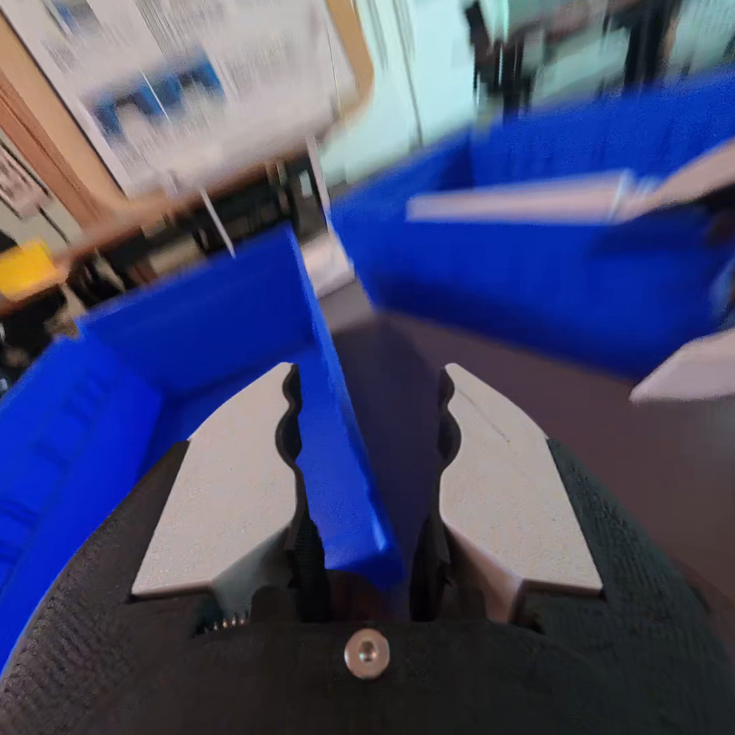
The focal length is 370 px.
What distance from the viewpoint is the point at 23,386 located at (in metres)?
0.259

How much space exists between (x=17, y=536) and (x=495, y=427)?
269mm

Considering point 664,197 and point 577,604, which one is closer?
point 577,604

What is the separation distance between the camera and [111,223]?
170.6 cm

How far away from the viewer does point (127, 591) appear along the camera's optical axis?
0.191ft

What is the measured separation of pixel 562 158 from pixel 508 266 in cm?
19.6

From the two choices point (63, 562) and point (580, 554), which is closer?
point (580, 554)

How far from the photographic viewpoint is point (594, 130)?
12.72 inches

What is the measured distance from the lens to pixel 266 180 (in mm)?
1633

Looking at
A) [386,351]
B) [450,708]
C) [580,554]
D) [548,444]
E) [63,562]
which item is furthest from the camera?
[386,351]

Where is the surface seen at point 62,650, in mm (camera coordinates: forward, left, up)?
(51, 43, -41)

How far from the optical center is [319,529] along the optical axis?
21.3 centimetres

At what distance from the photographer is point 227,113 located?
0.412 m

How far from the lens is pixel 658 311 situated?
18.7 centimetres

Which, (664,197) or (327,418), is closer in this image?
(664,197)

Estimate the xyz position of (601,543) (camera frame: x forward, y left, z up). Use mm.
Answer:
(64, -42, -32)

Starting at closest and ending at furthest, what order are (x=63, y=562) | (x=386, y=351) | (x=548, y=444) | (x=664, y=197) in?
1. (x=548, y=444)
2. (x=664, y=197)
3. (x=63, y=562)
4. (x=386, y=351)

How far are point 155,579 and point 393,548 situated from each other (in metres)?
0.104

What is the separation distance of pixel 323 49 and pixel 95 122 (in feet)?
0.805

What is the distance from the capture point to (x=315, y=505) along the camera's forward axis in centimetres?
22.7

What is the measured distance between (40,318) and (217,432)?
1881 millimetres

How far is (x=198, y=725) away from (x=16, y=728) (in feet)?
0.079

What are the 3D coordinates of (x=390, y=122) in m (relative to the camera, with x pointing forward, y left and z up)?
(4.647, -0.280, 2.844)
